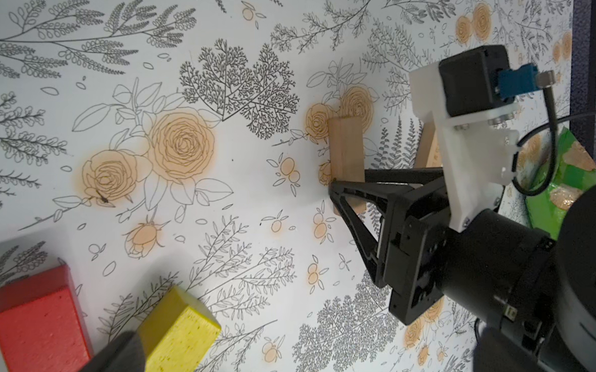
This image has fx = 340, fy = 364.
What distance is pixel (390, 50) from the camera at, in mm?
About 295 millimeters.
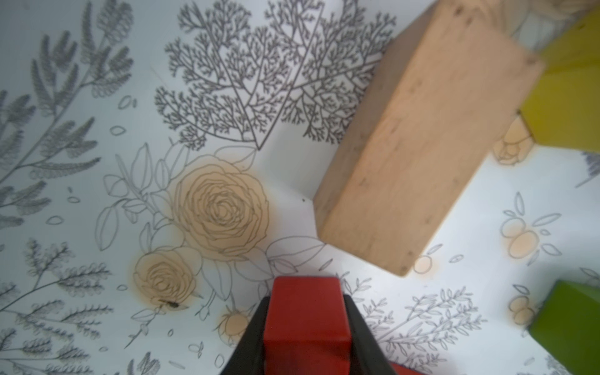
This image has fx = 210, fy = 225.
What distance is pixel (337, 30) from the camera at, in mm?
About 70 millimeters.
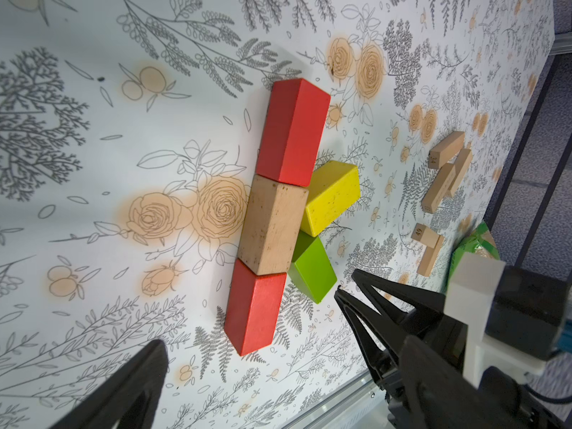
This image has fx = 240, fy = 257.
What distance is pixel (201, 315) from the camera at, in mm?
About 177 millimeters.
